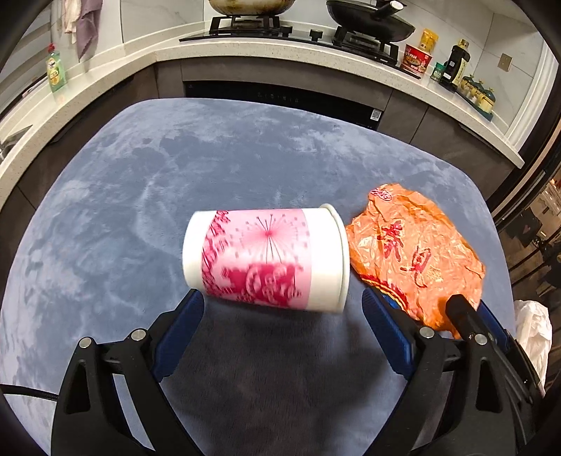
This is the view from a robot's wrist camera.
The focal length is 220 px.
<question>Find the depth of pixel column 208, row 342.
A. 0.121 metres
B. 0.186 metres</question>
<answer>A</answer>
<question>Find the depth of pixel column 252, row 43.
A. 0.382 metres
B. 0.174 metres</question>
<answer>A</answer>
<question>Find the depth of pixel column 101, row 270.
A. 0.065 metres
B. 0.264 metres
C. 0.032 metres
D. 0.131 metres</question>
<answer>D</answer>
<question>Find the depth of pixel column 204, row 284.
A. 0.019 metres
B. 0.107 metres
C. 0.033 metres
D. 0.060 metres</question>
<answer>B</answer>
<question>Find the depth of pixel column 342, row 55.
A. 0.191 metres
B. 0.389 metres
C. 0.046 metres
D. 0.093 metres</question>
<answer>B</answer>
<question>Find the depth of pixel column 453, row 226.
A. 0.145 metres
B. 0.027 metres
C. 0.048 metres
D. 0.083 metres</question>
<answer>A</answer>
